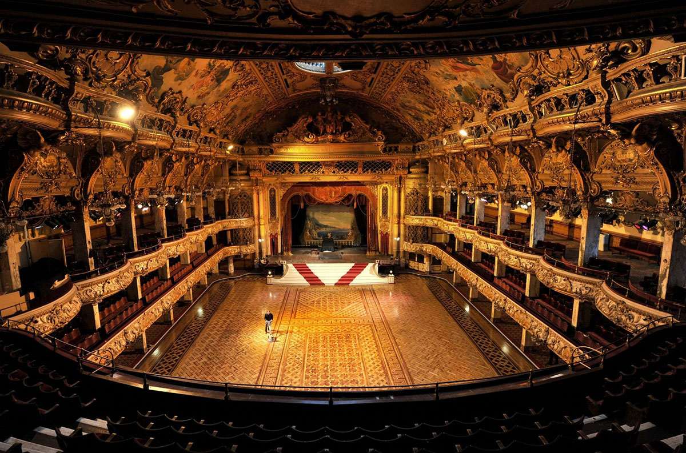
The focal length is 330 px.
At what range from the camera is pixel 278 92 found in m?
17.4

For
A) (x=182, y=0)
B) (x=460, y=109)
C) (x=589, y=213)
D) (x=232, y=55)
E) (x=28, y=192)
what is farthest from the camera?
(x=460, y=109)

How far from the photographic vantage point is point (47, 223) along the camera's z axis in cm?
860

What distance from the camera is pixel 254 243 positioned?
69.2 ft

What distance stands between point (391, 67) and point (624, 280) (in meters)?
11.3

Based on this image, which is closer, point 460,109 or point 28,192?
point 28,192

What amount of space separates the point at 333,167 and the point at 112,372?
54.1 ft

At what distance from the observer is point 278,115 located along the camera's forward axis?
66.5 ft

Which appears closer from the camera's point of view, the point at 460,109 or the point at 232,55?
the point at 232,55

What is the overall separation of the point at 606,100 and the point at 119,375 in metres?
10.7

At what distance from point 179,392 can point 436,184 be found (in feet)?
57.0

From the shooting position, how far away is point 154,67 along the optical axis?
30.7 feet

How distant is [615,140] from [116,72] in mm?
12451

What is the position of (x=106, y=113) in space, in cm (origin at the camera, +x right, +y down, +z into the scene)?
(-604, -289, 833)

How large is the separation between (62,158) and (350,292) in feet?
42.8

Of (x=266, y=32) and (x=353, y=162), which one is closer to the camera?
(x=266, y=32)

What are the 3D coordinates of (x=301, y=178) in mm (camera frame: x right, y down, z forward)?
(-2629, -3045, 20688)

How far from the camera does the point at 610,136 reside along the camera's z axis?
7402 mm

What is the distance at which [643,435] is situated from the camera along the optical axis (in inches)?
156

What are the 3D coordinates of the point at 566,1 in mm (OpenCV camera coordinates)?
(1370, -1382, 2002)

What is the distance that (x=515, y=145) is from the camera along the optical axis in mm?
10930

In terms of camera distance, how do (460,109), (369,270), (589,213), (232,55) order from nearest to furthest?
1. (232,55)
2. (589,213)
3. (460,109)
4. (369,270)

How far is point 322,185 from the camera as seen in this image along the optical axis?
21.6 meters
